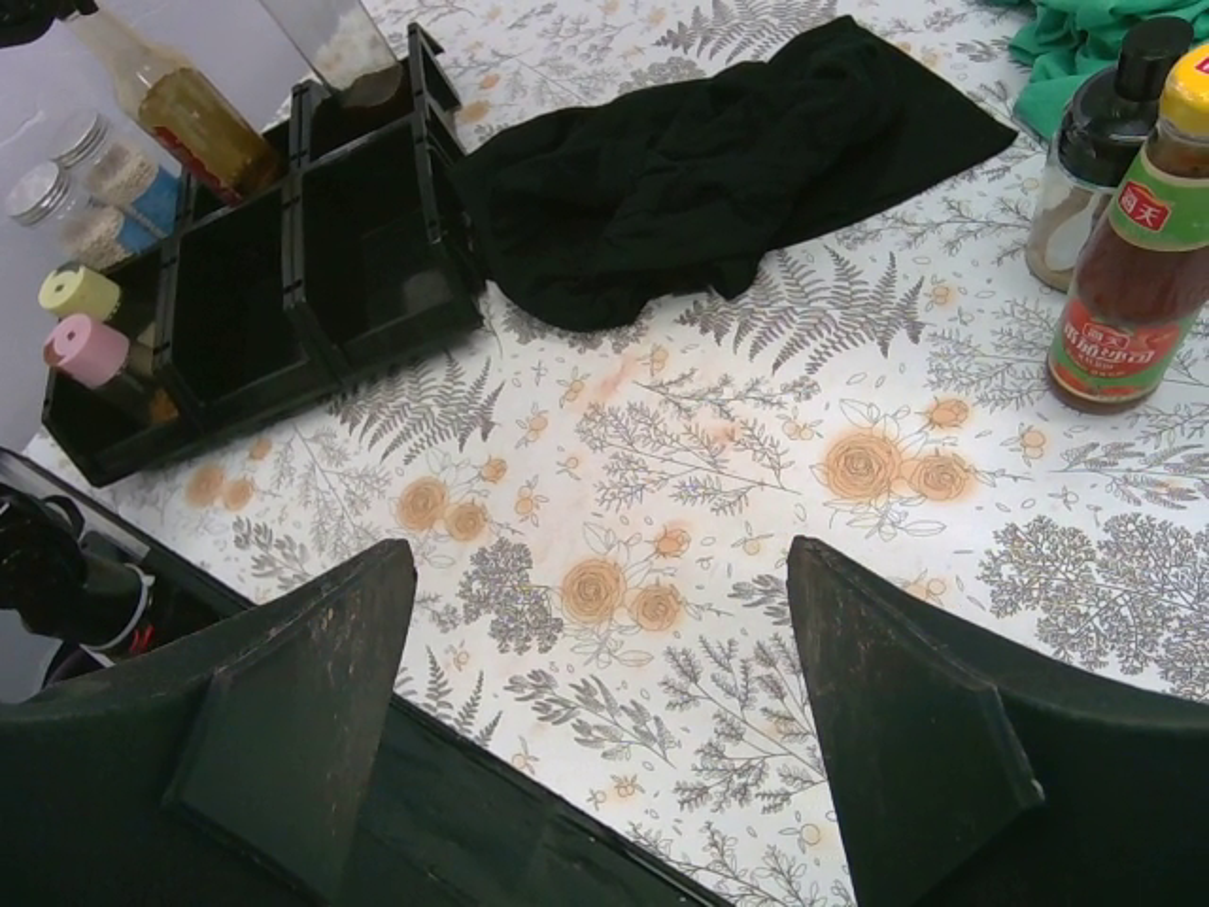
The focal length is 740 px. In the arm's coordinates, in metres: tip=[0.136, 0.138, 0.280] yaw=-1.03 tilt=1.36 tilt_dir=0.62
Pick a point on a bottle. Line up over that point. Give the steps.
Bottle: at (1140, 288)
Going straight down, the gripper lands at: (788, 729)
Offset right in the picture ≈ 0.174 m
Offset up in the picture ≈ 0.152 m
Picture right, in the arm's axes = (cos(yaw), sin(yaw)) = (cos(-1.03), sin(-1.03)) = (0.515, -0.857)
Picture up, in the arm's axes = (-sin(yaw), cos(yaw)) = (0.857, 0.515)
Move = offset right * picture right + offset up * picture up = 0.174 * (0.515, -0.857) + 0.152 * (0.857, 0.515) = (0.220, -0.071) m
Target = tip + move = (0.136, 0.138) + (0.220, -0.071) = (0.356, 0.067) m
Distance to move = sqrt(0.220^2 + (-0.071)^2) = 0.231 m
Already lined up (within 0.02 m)? 0.231 >= 0.02, so no
